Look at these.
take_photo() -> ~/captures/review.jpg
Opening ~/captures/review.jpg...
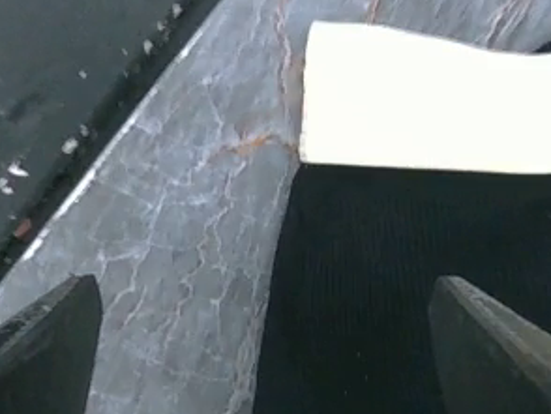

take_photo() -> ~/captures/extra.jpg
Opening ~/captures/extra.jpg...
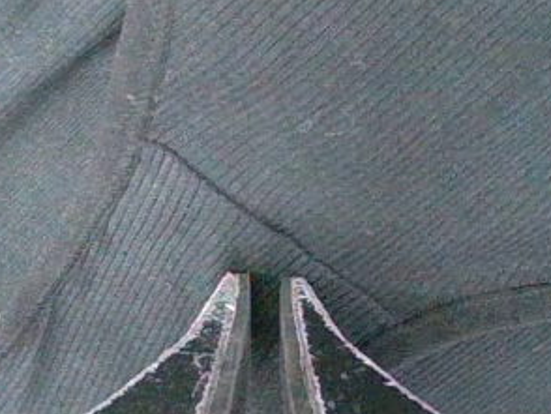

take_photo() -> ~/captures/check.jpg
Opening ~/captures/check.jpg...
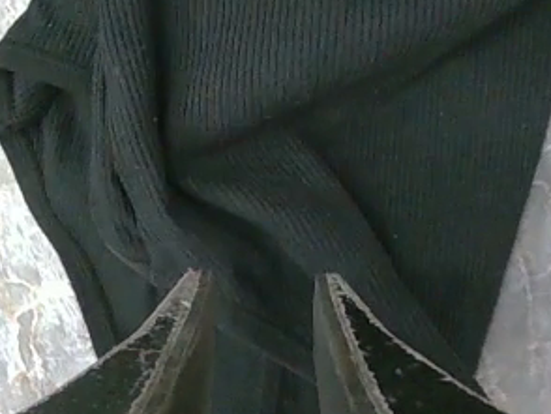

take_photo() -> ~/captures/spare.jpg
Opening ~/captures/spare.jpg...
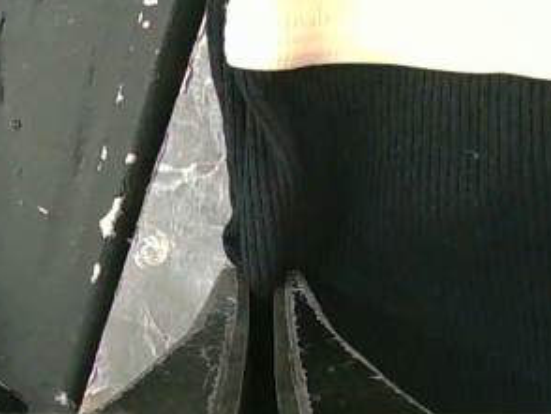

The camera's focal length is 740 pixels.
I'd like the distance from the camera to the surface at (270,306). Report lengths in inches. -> 5.0 in
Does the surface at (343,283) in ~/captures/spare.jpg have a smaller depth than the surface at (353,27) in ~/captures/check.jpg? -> Yes
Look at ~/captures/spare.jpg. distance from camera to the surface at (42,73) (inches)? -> 7.7 in
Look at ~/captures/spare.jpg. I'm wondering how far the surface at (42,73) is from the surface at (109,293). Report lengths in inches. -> 2.5 in
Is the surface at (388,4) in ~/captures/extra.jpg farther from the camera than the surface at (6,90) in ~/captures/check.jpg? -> No
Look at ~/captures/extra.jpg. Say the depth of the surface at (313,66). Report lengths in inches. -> 4.9 in
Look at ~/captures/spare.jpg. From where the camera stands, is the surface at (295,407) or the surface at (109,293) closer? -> The surface at (295,407)
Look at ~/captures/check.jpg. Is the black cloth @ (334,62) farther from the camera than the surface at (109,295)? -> No
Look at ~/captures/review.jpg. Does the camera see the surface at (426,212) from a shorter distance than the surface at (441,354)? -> No
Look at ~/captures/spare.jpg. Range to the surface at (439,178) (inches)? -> 5.4 in
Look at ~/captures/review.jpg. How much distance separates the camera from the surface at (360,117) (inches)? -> 7.6 in
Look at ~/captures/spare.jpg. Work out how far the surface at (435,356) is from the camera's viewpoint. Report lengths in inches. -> 5.8 in
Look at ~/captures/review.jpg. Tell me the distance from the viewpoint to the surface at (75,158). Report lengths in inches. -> 7.5 in
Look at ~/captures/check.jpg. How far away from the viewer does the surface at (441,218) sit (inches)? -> 7.9 in
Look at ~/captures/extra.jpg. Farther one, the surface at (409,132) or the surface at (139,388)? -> The surface at (409,132)
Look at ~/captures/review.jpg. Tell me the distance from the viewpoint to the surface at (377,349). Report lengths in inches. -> 7.6 in
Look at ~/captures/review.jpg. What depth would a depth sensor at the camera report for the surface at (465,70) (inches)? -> 7.7 in
